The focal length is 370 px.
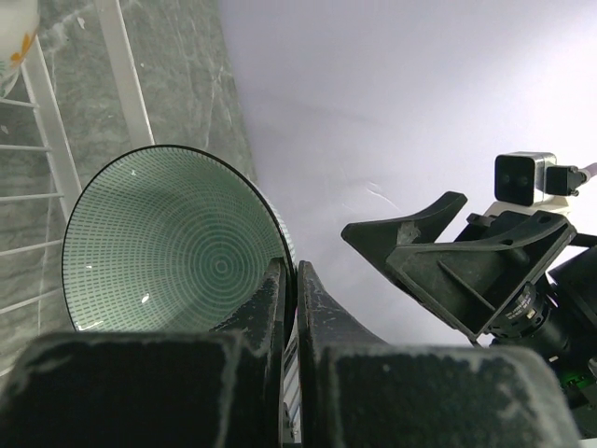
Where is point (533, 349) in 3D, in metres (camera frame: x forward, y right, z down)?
(0.294, 0.191, 0.100)

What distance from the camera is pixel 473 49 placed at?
58.3 cm

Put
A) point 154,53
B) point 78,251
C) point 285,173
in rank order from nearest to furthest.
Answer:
point 78,251 < point 154,53 < point 285,173

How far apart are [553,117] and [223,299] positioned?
2.027ft

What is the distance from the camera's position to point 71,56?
296 mm

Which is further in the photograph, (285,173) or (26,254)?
(285,173)

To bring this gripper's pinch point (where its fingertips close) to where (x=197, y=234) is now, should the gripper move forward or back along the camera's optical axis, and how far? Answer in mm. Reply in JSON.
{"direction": "forward", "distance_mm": 34}

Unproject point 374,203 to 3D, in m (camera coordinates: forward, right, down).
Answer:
(0.657, 0.138, -0.040)

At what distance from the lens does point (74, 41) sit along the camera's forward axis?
302mm

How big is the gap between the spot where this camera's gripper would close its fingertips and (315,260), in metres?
0.554

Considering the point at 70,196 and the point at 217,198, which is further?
the point at 70,196

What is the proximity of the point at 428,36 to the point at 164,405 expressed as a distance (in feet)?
2.272

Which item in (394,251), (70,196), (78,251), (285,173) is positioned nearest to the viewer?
(78,251)

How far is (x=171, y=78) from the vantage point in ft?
1.438

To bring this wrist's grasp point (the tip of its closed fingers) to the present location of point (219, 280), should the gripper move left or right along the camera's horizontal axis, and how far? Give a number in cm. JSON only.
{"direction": "left", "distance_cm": 4.1}

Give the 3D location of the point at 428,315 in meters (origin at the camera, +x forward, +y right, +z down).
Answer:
(0.660, 0.238, 0.162)

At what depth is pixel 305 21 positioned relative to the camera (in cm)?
64.2

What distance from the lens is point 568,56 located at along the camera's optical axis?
21.68 inches

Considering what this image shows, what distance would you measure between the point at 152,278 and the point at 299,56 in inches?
22.78

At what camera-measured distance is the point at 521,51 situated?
56.6 centimetres

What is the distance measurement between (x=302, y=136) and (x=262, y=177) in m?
0.109

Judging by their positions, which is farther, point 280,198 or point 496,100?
point 280,198

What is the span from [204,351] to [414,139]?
0.647m

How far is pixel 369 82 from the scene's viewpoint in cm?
63.0

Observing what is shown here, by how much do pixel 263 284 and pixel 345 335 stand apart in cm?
4.2

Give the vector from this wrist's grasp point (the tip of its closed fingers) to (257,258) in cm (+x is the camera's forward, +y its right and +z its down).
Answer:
(2.2, -2.0, -0.4)

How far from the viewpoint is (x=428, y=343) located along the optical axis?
2.193 ft
